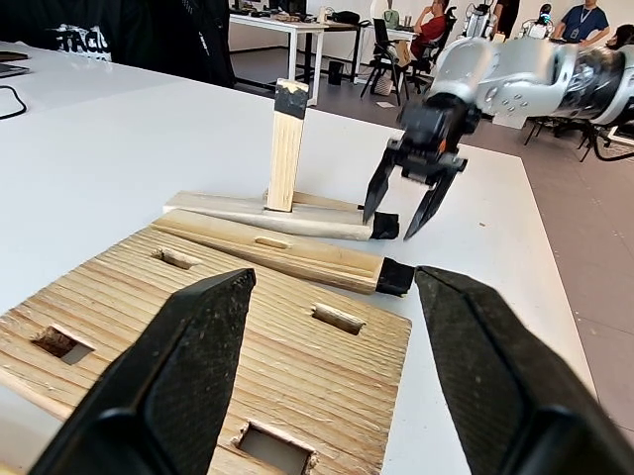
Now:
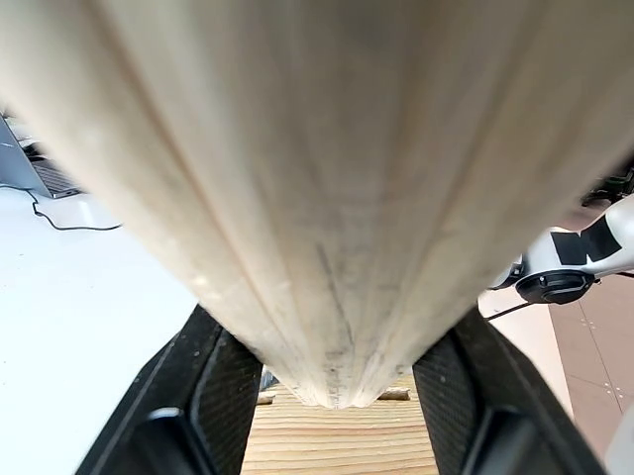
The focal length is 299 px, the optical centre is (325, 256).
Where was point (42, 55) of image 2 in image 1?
out of view
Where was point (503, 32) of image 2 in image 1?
out of view
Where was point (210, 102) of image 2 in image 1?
out of view
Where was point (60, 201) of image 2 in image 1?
out of view
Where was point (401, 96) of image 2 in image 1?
out of view
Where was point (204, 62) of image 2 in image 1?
out of view
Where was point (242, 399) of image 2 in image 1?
on the gripper
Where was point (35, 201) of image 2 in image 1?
out of view
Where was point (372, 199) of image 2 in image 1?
out of view
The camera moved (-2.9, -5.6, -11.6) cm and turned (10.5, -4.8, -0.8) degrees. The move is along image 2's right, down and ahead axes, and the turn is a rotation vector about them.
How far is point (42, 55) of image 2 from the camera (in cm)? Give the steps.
Match in image 1: out of view, so can't triangulate
Estimated depth ≈ 3.3 cm
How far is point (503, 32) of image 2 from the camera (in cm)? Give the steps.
Match in image 1: out of view, so can't triangulate
Estimated depth ≈ 3.1 cm
